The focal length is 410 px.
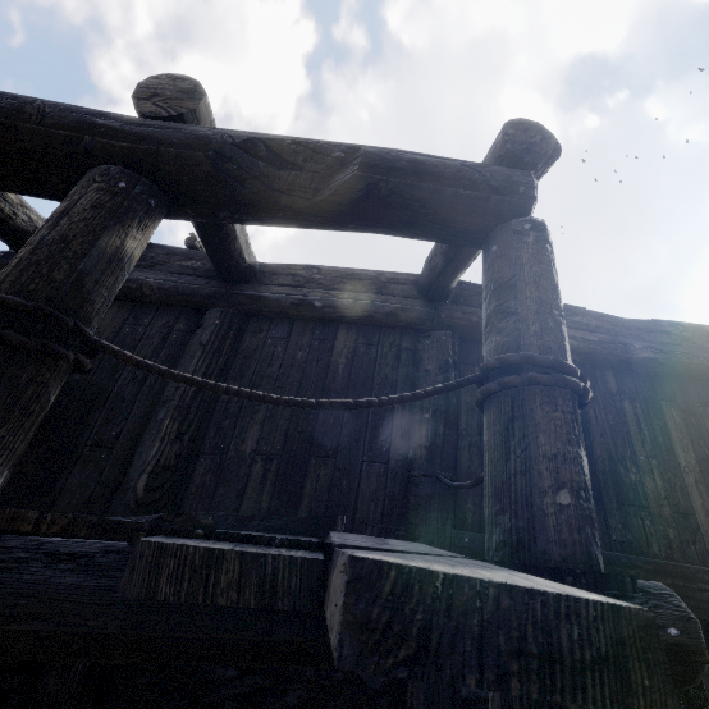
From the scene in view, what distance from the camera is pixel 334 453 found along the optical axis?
3.77 metres

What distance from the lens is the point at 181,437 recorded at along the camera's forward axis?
3635 mm

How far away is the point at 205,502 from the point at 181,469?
357 millimetres

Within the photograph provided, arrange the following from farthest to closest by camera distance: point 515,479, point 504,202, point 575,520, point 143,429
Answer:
1. point 143,429
2. point 504,202
3. point 515,479
4. point 575,520

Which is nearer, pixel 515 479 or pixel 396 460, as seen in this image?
pixel 515 479

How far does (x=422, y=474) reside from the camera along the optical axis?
3.61m

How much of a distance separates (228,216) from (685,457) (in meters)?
4.94

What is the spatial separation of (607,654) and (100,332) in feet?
15.5

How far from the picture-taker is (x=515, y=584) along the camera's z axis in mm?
629

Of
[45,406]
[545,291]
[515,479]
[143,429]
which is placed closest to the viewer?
[515,479]

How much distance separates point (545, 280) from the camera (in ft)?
6.67

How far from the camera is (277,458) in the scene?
3.71 metres

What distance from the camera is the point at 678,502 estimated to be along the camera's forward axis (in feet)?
12.7

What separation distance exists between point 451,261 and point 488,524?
8.84 feet

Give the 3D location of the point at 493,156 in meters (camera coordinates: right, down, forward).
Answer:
(0.93, -1.32, 2.68)

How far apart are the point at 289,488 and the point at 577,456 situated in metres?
2.59

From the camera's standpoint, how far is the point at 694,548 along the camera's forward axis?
12.0 feet

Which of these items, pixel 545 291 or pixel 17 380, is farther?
pixel 545 291

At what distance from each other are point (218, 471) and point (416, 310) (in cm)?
257

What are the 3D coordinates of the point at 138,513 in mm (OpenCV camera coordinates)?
(-1683, 1251, 3312)

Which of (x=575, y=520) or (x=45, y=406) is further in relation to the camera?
(x=45, y=406)

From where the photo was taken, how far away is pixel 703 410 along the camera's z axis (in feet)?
14.6

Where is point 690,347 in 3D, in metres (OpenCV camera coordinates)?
(4.17, -0.09, 4.85)
